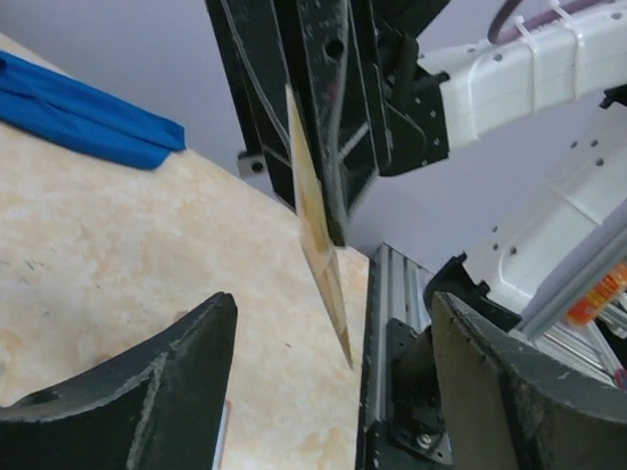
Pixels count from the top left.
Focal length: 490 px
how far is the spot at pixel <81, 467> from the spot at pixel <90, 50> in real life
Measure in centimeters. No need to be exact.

Looks like 81 cm.

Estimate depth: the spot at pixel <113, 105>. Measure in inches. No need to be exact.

Roughly 26 in from the viewpoint.

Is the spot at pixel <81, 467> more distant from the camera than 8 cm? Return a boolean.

False

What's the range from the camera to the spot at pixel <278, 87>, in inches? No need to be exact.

8 in, roughly.

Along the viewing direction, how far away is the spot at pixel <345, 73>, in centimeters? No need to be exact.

It's 20 cm away.

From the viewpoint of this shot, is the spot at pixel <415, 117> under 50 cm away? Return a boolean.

True

